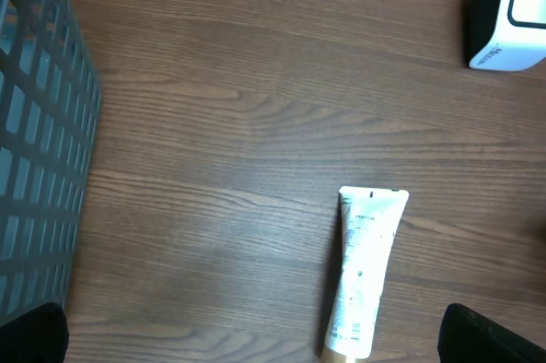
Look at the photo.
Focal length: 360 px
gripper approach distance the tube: 28.5 cm.
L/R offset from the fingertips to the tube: 13.9 cm right.
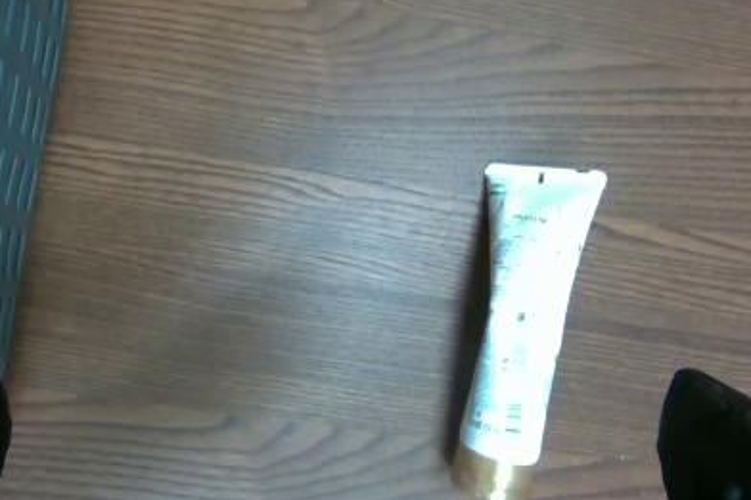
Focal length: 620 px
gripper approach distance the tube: 28.5 cm.
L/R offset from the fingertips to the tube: 13.9 cm right.
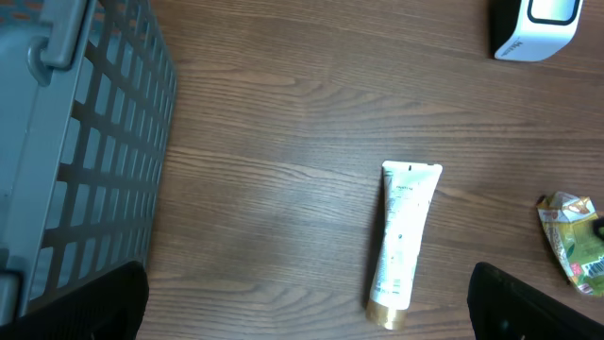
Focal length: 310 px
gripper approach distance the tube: 28.5 cm.
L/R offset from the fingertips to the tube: 13.9 cm right.
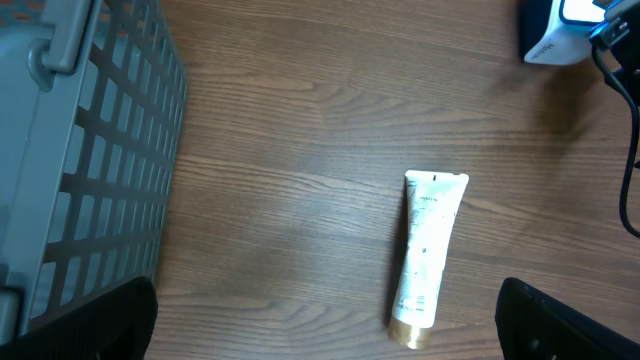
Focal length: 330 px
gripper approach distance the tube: 28.4 cm.
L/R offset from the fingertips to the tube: 13.8 cm right.
